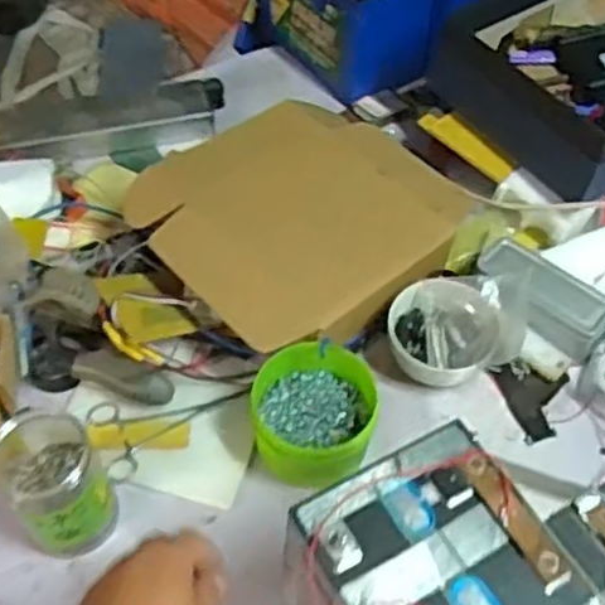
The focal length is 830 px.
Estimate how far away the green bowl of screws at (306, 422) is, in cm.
79.8
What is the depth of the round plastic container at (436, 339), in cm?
87.6
